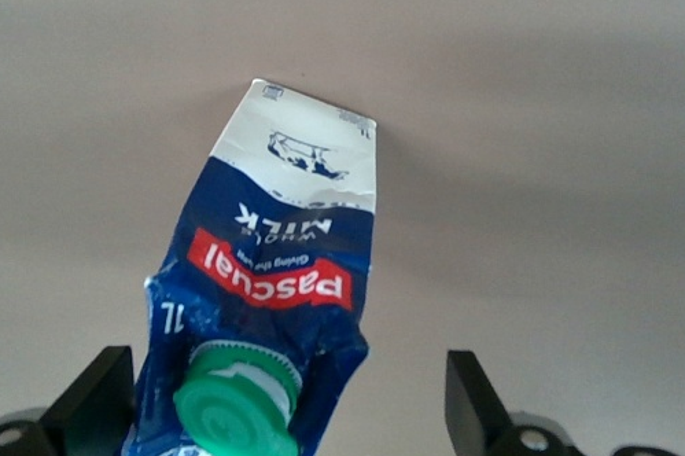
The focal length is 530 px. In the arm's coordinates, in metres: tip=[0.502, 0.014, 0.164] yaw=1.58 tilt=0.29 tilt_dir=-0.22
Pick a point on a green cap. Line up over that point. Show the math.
Green cap: at (238, 416)
Where the gripper would land: (295, 363)
Gap right in the image ≈ -0.010 m
Gap up in the image ≈ 0.012 m, after correcting for the viewing angle (in raw pixels, the point is below the landing spot)
Image right, in the arm's axes = (cos(yaw), sin(yaw)) = (cos(1.58), sin(1.58)) = (-0.009, 1.000)
Image up, in the arm's axes = (-sin(yaw), cos(yaw)) = (-1.000, -0.009)
Move = gap right × image right + gap up × image up = -0.010 × (-0.009, 1.000) + 0.012 × (-1.000, -0.009) = (-0.012, -0.010) m
Goal = tip + move = (0.502, 0.014) + (-0.012, -0.010) = (0.490, 0.004) m
Distance to move = √((-0.012)² + (-0.010)²) = 0.016 m
Lined up already (within 0.02 m)? 0.016 < 0.02, so yes
